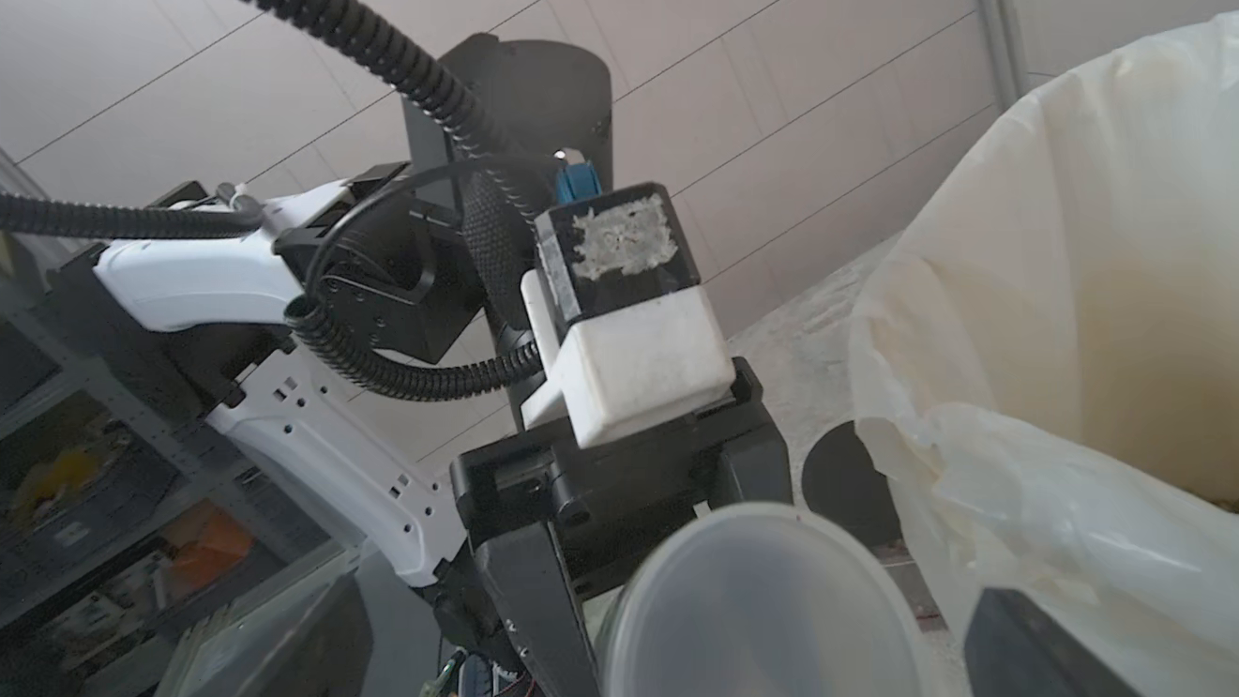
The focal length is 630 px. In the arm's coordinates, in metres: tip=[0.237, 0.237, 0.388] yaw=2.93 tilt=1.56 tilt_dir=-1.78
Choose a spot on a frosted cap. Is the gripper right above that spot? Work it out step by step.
Frosted cap: pixel (764, 642)
Going straight down, the gripper lands at: (703, 670)
Gap right in the picture: about 0.009 m
Gap up in the picture: about 0.005 m
Picture right, in the arm's axes = (cos(yaw), sin(yaw)) = (cos(2.93), sin(2.93)) = (-0.978, 0.210)
Picture up, in the arm's axes = (-sin(yaw), cos(yaw)) = (-0.210, -0.978)
Move = gap right * picture right + gap up * picture up = 0.009 * (-0.978, 0.210) + 0.005 * (-0.210, -0.978) = (-0.010, -0.003) m
Goal = tip + move = (0.237, 0.237) + (-0.010, -0.003) = (0.227, 0.234) m
Length of the move = sqrt((-0.010)^2 + (-0.003)^2) = 0.010 m
Lined up (within 0.02 m)? 0.010 < 0.02, so yes
